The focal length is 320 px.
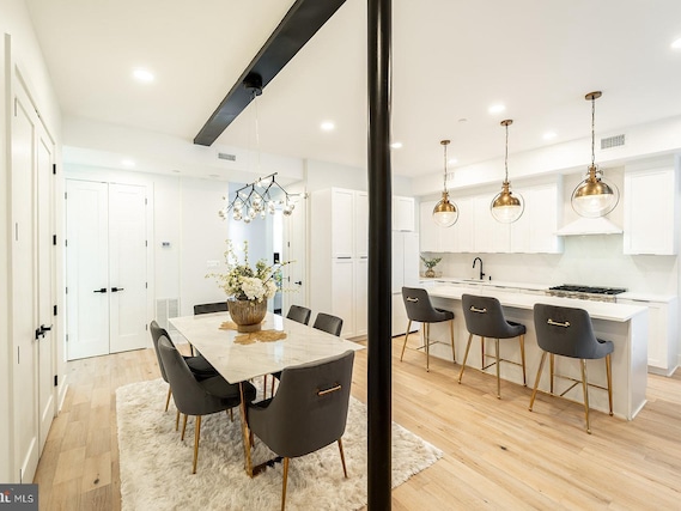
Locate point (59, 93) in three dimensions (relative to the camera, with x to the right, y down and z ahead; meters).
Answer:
(-2.68, -1.54, 3.06)

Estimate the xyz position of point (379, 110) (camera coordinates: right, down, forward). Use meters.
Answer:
(0.14, -0.51, 1.14)

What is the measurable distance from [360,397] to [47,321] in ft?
9.23

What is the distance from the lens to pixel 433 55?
247 centimetres

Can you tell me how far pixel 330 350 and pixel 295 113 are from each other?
2.59 meters

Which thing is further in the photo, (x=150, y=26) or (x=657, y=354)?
(x=657, y=354)

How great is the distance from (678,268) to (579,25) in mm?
3695

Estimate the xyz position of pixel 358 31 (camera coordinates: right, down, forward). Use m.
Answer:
(0.12, -1.52, 2.19)

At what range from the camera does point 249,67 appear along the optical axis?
2.52 metres

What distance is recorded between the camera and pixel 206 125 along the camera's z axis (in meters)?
3.70

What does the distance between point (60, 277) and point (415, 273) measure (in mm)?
4901

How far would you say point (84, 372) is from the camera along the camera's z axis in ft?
12.9

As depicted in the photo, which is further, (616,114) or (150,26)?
(616,114)

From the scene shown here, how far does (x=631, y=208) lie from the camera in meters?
4.18

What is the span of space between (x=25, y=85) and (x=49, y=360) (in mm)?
2177

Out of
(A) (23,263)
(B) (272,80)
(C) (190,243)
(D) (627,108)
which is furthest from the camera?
(C) (190,243)

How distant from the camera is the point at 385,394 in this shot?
1146mm

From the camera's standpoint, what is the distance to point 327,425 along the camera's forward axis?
6.00 ft

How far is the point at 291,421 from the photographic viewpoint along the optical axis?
1721 millimetres

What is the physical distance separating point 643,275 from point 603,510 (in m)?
3.76

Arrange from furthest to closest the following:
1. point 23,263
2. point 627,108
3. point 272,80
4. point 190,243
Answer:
point 190,243 → point 627,108 → point 272,80 → point 23,263

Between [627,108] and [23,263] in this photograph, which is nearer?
[23,263]

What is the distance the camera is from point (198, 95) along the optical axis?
3104 millimetres
